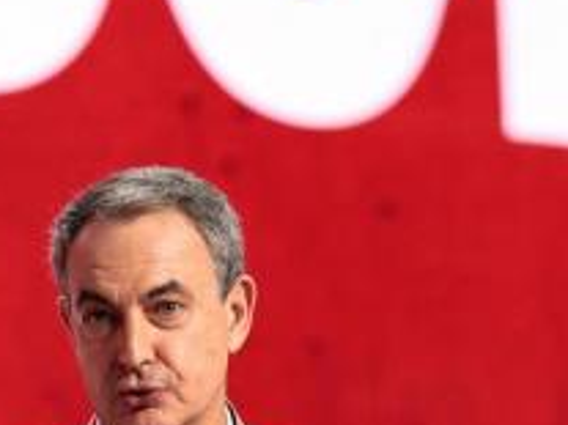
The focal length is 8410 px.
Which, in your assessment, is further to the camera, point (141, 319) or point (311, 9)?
point (311, 9)

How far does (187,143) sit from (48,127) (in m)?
0.27

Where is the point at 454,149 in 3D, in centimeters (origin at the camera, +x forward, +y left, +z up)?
(1076, -22, 8)

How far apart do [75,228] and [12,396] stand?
2124mm

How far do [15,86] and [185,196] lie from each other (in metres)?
2.21

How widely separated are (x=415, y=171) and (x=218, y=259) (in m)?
2.73

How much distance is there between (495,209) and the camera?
10795mm

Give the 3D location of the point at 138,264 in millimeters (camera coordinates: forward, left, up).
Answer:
(7796, 135, -48)

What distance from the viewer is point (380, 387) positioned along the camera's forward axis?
10.5 meters

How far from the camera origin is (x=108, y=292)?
778cm

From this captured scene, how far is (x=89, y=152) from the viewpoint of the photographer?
33.4 feet

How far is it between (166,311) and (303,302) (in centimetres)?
262

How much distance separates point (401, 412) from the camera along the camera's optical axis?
10566 mm

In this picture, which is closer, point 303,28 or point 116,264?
point 116,264

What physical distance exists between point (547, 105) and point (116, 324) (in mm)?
3206

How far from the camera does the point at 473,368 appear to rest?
35.1ft

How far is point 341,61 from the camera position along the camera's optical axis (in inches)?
418

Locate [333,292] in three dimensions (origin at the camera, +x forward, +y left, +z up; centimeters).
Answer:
(1049, -6, -10)

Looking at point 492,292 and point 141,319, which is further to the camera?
point 492,292

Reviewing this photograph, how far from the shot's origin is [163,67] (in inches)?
408

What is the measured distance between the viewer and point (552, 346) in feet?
35.5
